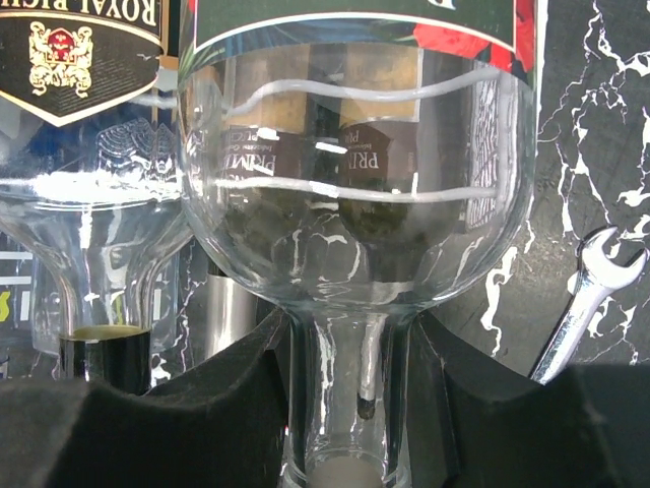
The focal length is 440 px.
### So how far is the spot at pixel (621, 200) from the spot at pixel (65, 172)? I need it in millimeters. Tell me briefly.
The distance is about 271 mm.

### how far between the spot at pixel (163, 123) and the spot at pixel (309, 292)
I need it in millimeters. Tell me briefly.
The distance is about 76 mm.

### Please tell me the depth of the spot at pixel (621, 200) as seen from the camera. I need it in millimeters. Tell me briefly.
The depth is 243 mm.

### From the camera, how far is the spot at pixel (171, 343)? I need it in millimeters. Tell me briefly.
Close to 314 mm.

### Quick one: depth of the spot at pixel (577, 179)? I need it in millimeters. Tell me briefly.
I'd estimate 249 mm.

